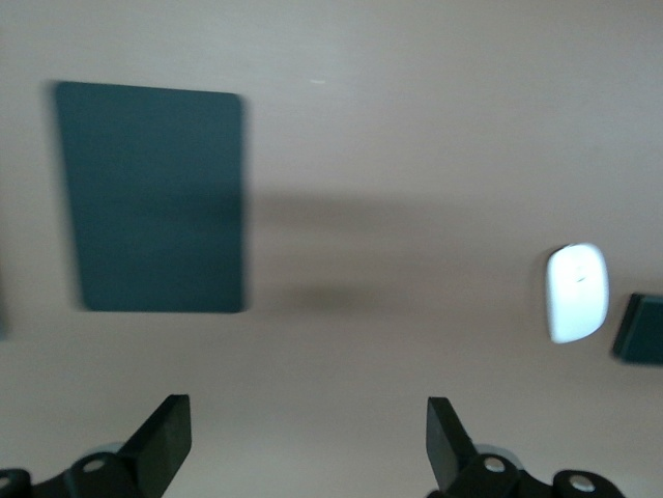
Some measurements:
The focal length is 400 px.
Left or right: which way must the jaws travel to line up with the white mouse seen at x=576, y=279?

Right

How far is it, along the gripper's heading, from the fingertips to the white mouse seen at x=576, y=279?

10.2 in

